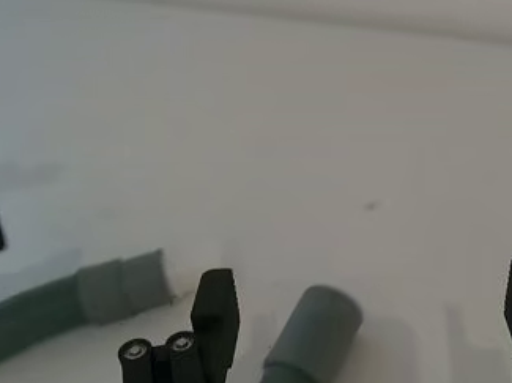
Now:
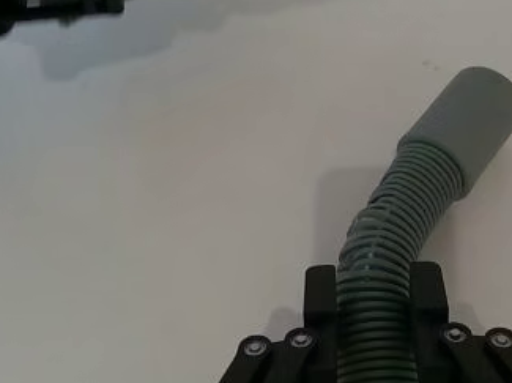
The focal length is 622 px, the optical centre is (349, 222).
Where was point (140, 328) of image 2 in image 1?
out of view
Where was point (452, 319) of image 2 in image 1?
out of view
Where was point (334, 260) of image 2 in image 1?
out of view
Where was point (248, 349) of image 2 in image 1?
on the gripper
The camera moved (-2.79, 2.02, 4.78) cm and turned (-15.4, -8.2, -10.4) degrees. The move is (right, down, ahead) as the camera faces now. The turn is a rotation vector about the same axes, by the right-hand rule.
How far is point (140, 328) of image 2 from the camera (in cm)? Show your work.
Match in image 1: out of view, so can't triangulate
Depth by eye ≈ 18.8 cm
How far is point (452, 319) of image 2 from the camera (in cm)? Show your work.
Match in image 1: out of view, so can't triangulate
Depth by eye ≈ 17.9 cm
